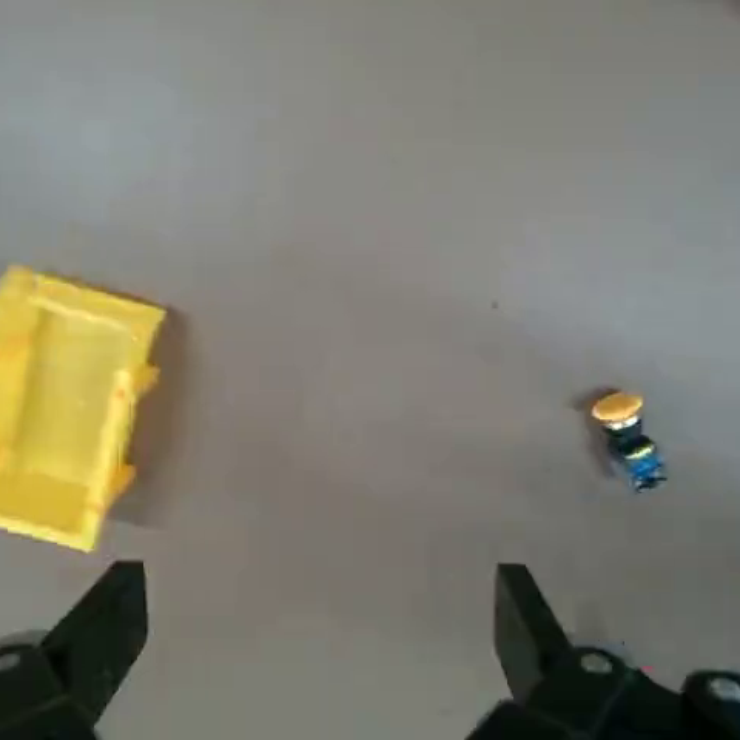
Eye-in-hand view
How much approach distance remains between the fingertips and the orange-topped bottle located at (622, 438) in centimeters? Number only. 32.8
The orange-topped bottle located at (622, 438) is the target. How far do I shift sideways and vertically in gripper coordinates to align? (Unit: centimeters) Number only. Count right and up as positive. (21.9, -3.9)
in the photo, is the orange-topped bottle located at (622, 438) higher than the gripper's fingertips yes
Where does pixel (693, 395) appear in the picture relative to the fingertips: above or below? above
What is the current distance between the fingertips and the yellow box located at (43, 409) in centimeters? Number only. 40.5
